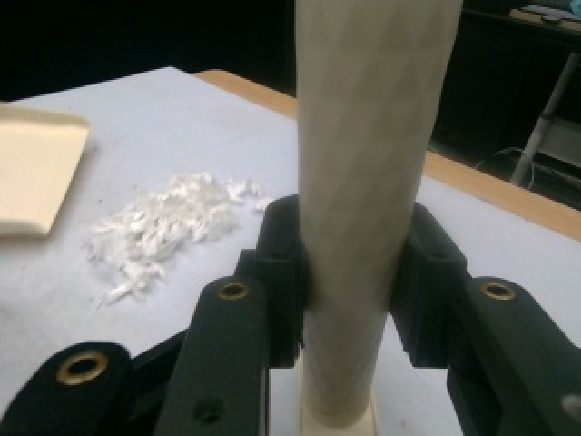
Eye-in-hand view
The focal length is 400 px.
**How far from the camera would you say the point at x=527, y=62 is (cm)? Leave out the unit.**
143.7

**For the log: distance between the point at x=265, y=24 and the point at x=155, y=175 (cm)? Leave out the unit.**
124.3

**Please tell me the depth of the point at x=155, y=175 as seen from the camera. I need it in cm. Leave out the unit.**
41.2

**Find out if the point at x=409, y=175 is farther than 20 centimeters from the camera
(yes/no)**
No.

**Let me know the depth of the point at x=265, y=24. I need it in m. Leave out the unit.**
1.458

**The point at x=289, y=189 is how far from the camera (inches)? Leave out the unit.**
15.9

